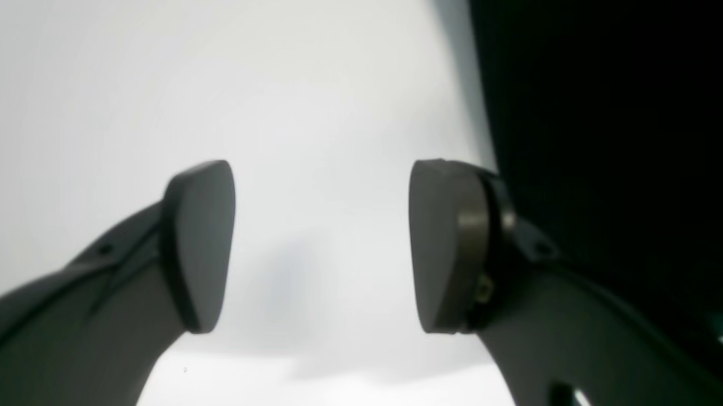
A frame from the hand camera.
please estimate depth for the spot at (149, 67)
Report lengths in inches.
8.6 inches

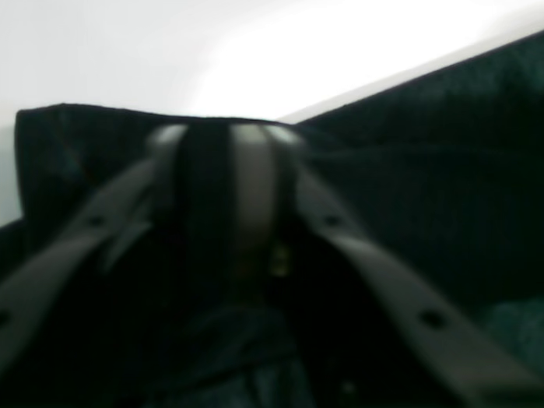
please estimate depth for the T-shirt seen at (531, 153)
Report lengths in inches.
5.7 inches

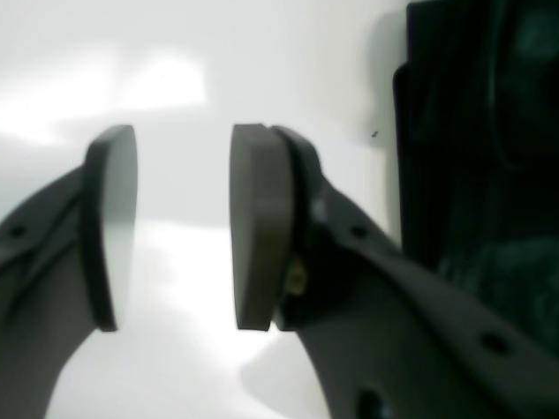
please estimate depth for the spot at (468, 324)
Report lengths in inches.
2.8 inches

